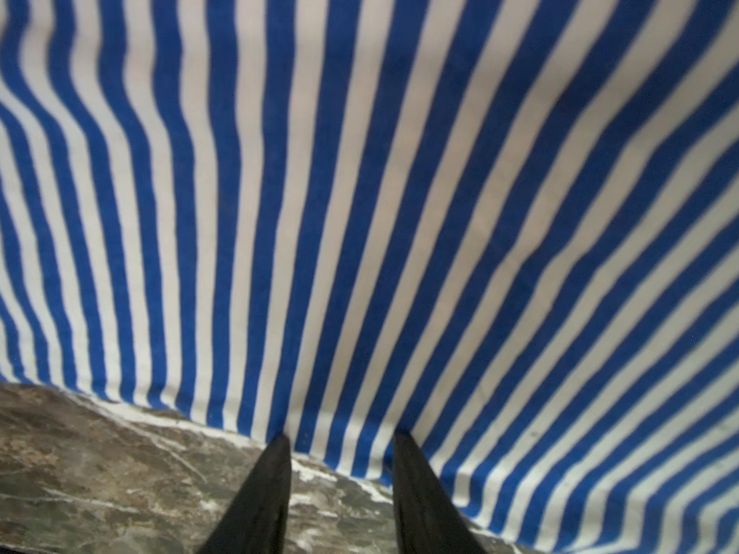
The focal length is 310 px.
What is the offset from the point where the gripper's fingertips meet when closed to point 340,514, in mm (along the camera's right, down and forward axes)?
(-3, 35, 25)

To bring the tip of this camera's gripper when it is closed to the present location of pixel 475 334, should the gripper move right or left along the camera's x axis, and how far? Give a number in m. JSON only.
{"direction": "right", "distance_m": 0.033}

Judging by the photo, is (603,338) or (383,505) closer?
(603,338)

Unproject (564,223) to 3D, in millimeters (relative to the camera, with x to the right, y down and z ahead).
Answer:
(38, -10, 65)

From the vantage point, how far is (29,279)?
7.6 centimetres

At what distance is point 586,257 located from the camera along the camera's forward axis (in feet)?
0.221

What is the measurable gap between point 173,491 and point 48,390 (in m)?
0.060

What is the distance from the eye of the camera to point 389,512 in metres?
0.116

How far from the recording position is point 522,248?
2.65 inches

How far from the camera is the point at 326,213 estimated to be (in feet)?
0.216

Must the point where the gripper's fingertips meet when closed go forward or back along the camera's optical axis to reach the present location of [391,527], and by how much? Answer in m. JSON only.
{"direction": "forward", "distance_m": 0.026}

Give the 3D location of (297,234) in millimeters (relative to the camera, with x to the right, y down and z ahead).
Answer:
(-16, -9, 68)

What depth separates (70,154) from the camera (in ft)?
0.204

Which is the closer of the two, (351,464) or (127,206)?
(127,206)

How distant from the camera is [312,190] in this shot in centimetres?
6.4

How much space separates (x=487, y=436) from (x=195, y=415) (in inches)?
3.43

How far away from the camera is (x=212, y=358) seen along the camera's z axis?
0.084 meters

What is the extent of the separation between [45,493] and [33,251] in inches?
5.35

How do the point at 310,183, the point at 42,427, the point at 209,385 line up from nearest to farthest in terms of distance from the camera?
the point at 310,183 < the point at 209,385 < the point at 42,427

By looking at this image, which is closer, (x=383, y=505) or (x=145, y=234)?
(x=145, y=234)

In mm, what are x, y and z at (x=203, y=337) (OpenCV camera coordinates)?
(-46, 16, 82)

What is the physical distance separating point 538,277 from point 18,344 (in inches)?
5.74

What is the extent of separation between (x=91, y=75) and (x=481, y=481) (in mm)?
133

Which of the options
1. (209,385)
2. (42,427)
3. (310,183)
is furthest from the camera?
(42,427)

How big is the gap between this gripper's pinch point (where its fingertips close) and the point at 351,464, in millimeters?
7

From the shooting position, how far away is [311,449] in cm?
9.7

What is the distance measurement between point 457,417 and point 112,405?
0.373 ft
